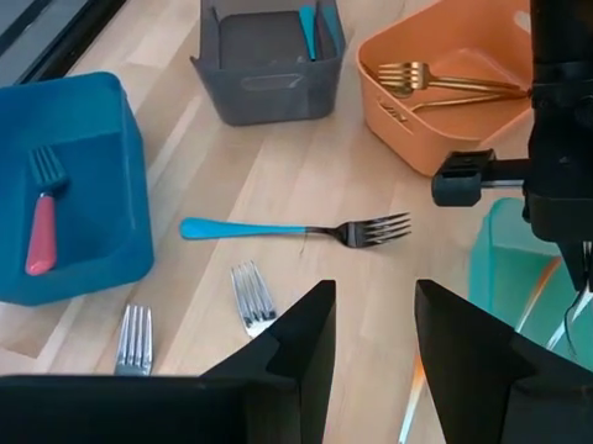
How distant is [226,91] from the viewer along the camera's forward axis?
37.6cm

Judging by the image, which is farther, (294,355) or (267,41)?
(267,41)

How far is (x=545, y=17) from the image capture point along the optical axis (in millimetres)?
181

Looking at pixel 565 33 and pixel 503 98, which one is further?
pixel 503 98

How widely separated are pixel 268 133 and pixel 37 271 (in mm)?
233

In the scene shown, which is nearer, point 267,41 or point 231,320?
point 231,320

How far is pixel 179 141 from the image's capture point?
41.8 cm

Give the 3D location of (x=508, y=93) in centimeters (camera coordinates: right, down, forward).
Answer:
(22.8, -14.0, 40.9)

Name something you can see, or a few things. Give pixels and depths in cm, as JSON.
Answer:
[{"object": "orange bin", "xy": [389, 117], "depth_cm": 35.2}]

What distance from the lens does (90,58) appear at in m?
0.478

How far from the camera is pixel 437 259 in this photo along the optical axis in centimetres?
34.3

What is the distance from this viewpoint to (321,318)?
7.9 centimetres

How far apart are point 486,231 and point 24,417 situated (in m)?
0.316

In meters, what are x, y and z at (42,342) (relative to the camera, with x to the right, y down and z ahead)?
(-0.198, 0.095, 0.332)

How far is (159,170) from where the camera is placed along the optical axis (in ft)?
1.321

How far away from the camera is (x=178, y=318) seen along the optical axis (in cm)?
33.4

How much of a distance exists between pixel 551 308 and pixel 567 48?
0.221 m
